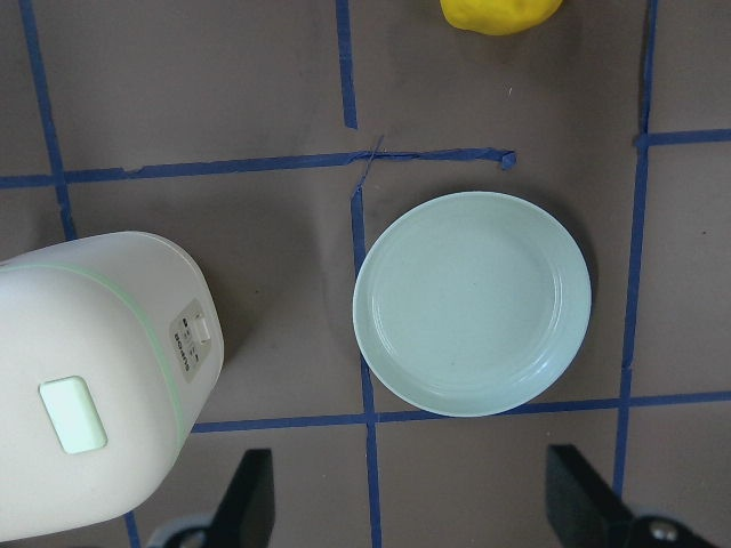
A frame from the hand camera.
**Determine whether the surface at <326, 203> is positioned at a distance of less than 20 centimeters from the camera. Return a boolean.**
False

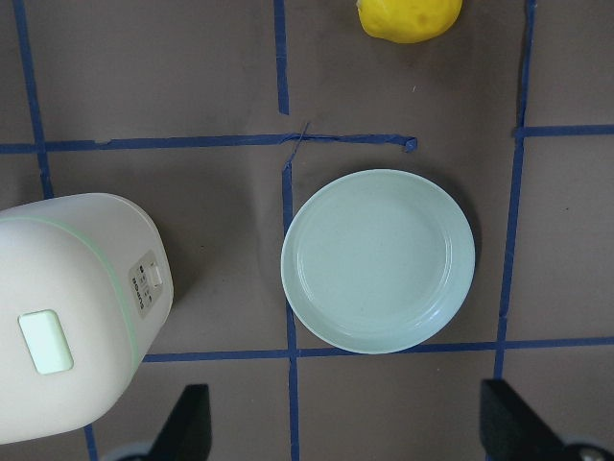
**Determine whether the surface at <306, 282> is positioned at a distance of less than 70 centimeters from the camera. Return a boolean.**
True

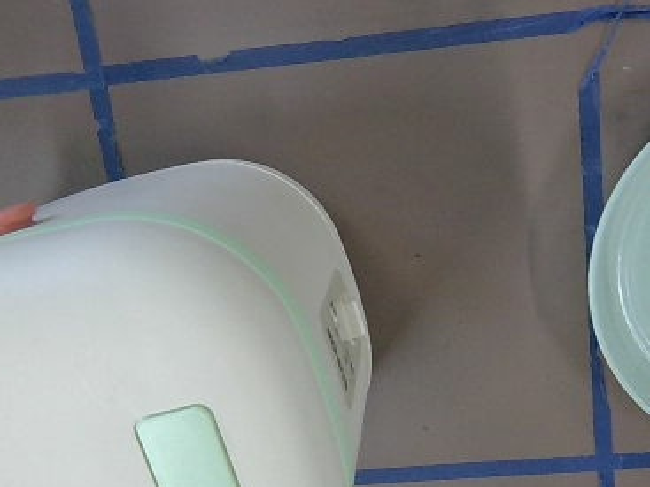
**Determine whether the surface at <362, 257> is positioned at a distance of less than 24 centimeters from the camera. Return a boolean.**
False

